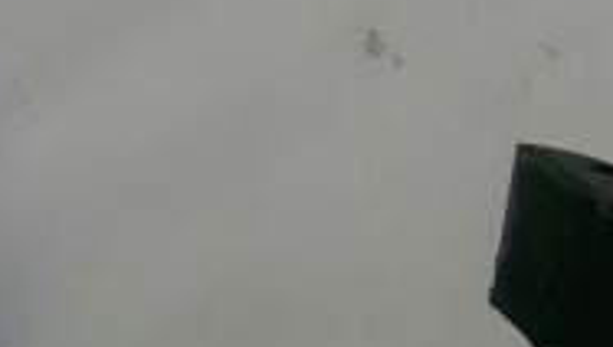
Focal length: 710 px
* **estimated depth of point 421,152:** 26.6 cm
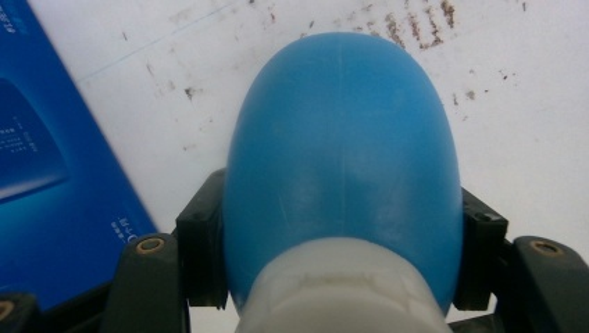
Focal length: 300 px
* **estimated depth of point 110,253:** 20.6 cm
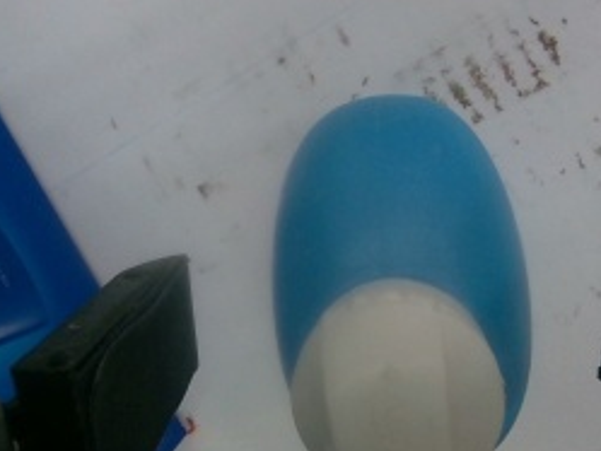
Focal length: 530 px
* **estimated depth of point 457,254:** 8.7 cm
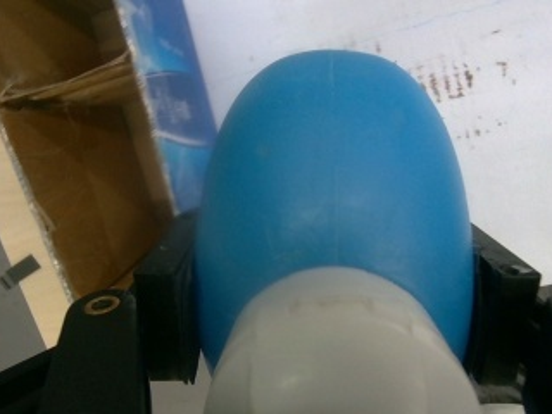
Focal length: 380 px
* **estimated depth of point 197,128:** 32.3 cm
